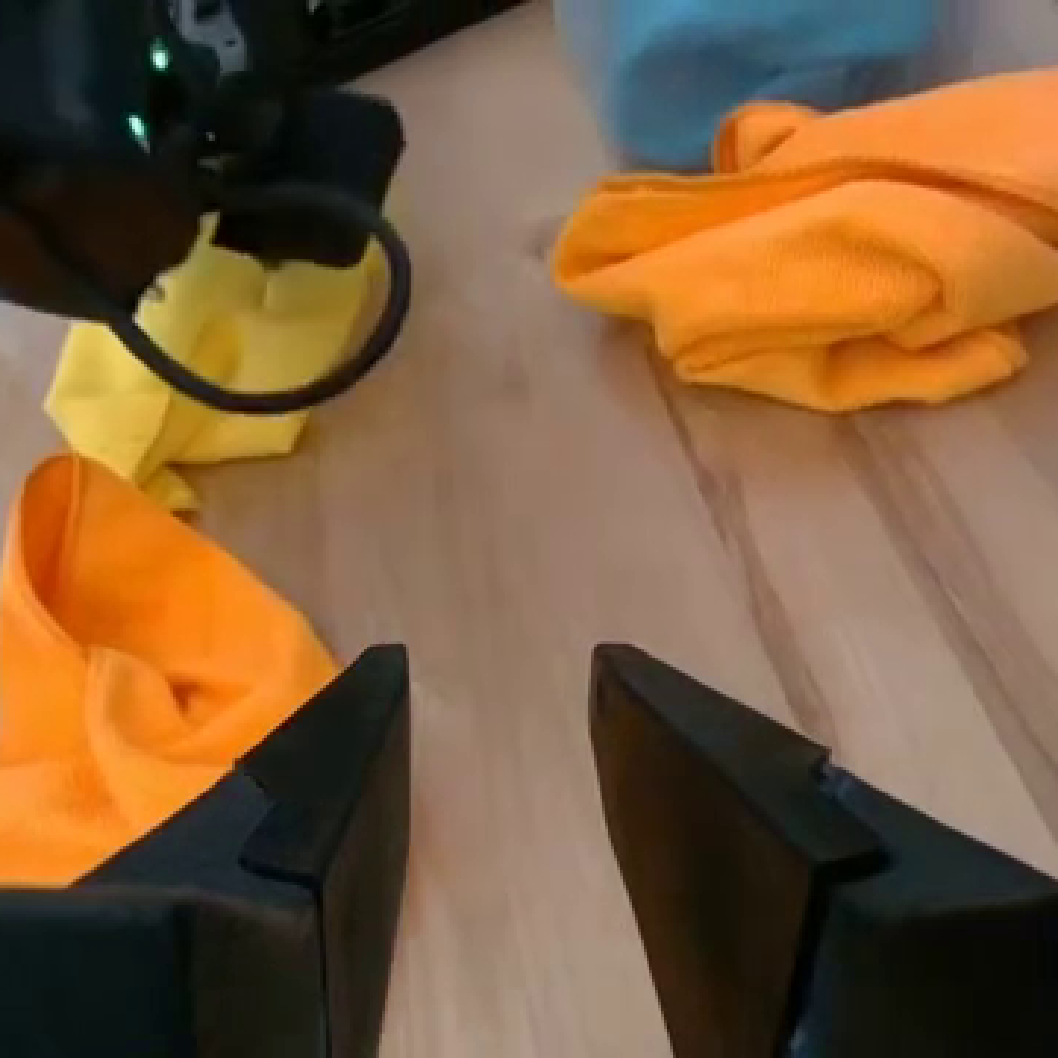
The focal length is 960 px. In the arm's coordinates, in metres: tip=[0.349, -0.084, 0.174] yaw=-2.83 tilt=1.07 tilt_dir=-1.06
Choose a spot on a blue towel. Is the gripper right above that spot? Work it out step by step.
Blue towel: at (680, 57)
Where the gripper would land: (697, 1040)
Error right in the picture ≈ 0.063 m
Error up in the picture ≈ 0.326 m
Picture right, in the arm's axes = (cos(yaw), sin(yaw)) = (cos(-2.83), sin(-2.83)) = (-0.952, -0.307)
Picture up, in the arm's axes = (-sin(yaw), cos(yaw)) = (0.307, -0.952)
Move = error right * picture right + error up * picture up = 0.063 * (-0.952, -0.307) + 0.326 * (0.307, -0.952) = (0.040, -0.330) m
Target = tip + move = (0.349, -0.084) + (0.040, -0.330) = (0.389, -0.414) m
Distance to move = sqrt(0.040^2 + (-0.330)^2) = 0.332 m
Lined up (within 0.02 m)? 0.332 >= 0.02, so no
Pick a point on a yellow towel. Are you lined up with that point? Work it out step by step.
Yellow towel: at (254, 324)
Where the gripper would land: (697, 1040)
Error right in the picture ≈ -0.128 m
Error up in the picture ≈ 0.269 m
Picture right, in the arm's axes = (cos(yaw), sin(yaw)) = (cos(-2.83), sin(-2.83)) = (-0.952, -0.307)
Picture up, in the arm's axes = (-sin(yaw), cos(yaw)) = (0.307, -0.952)
Move = error right * picture right + error up * picture up = -0.128 * (-0.952, -0.307) + 0.269 * (0.307, -0.952) = (0.204, -0.217) m
Target = tip + move = (0.349, -0.084) + (0.204, -0.217) = (0.553, -0.301) m
Distance to move = sqrt(0.204^2 + (-0.217)^2) = 0.298 m
Lined up (within 0.02 m)? 0.298 >= 0.02, so no
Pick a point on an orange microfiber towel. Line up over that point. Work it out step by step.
Orange microfiber towel: at (830, 268)
Where the gripper would land: (697, 1040)
Error right in the picture ≈ 0.085 m
Error up in the picture ≈ 0.199 m
Picture right, in the arm's axes = (cos(yaw), sin(yaw)) = (cos(-2.83), sin(-2.83)) = (-0.952, -0.307)
Picture up, in the arm's axes = (-sin(yaw), cos(yaw)) = (0.307, -0.952)
Move = error right * picture right + error up * picture up = 0.085 * (-0.952, -0.307) + 0.199 * (0.307, -0.952) = (-0.020, -0.216) m
Target = tip + move = (0.349, -0.084) + (-0.020, -0.216) = (0.329, -0.300) m
Distance to move = sqrt((-0.020)^2 + (-0.216)^2) = 0.217 m
Lined up already (within 0.02 m)? 0.217 >= 0.02, so no
